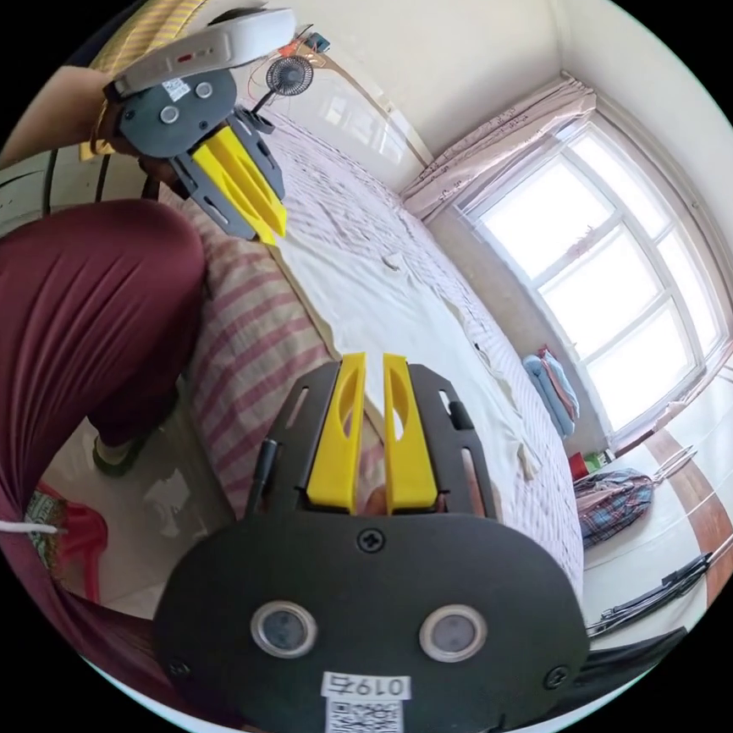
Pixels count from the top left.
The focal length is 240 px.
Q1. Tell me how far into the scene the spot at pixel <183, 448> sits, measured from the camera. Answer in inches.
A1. 23.6 in.

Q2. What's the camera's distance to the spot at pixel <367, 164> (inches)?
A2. 64.9 in.

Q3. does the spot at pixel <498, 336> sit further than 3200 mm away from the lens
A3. Nope.

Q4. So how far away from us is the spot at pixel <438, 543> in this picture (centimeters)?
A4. 4.4 cm.

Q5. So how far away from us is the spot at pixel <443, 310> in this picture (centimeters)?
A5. 74.9 cm.

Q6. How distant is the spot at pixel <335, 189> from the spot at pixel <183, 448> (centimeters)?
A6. 104.6 cm.

